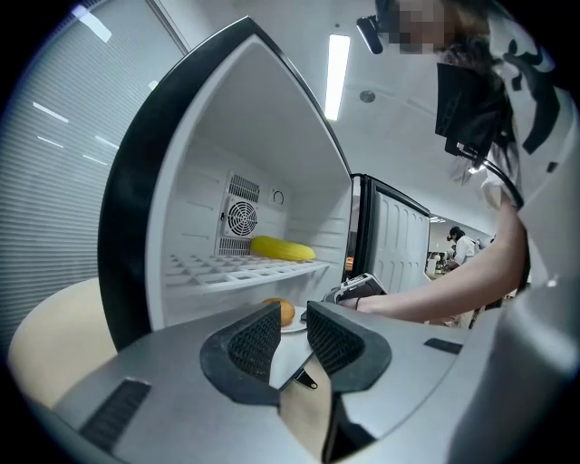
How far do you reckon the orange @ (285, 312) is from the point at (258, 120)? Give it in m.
It comes to 0.354 meters.

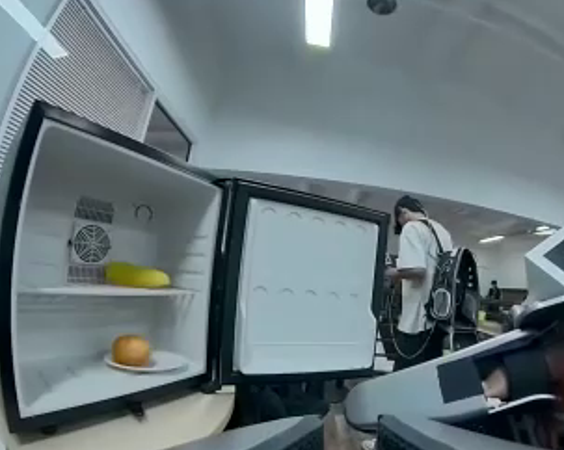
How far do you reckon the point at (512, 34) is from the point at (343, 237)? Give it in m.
It comes to 3.244 meters.

